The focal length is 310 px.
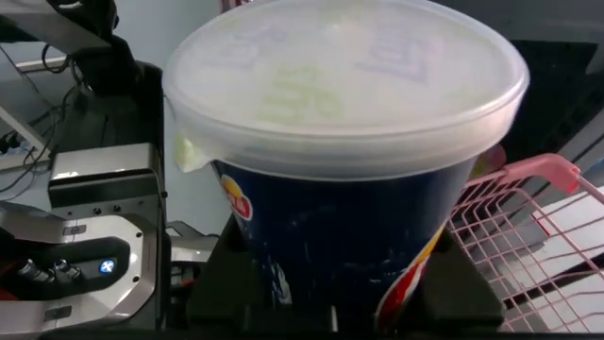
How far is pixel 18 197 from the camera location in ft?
3.954

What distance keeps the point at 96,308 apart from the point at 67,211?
142 millimetres

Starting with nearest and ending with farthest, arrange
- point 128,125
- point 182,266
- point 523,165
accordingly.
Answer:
point 523,165 → point 128,125 → point 182,266

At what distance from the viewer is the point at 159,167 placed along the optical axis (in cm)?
44.8

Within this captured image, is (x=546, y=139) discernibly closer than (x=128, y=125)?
Yes

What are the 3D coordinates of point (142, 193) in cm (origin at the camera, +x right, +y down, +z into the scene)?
(-23.7, 3.6, 45.7)

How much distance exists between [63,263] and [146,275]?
0.355 feet

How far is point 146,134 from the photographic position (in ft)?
1.524

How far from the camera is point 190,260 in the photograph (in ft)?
2.393

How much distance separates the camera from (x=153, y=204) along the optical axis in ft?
1.467

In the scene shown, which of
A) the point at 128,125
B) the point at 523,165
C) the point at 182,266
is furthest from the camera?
the point at 182,266

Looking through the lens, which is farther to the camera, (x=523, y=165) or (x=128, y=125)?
(x=128, y=125)

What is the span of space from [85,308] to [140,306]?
62 millimetres

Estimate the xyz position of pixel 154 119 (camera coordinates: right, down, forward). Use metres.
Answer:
(-0.232, -0.079, 0.483)

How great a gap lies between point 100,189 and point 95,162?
3.8 centimetres

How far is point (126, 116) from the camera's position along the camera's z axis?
18.72 inches

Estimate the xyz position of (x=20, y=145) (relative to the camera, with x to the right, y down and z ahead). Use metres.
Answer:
(-1.164, -0.097, 1.262)

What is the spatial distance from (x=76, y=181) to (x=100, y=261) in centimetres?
11.1

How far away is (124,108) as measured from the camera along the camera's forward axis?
1.588ft

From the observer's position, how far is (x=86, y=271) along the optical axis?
15.78 inches

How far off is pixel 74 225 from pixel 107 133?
136 mm

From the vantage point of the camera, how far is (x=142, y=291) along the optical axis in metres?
0.385

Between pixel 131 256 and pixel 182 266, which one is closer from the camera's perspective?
pixel 131 256
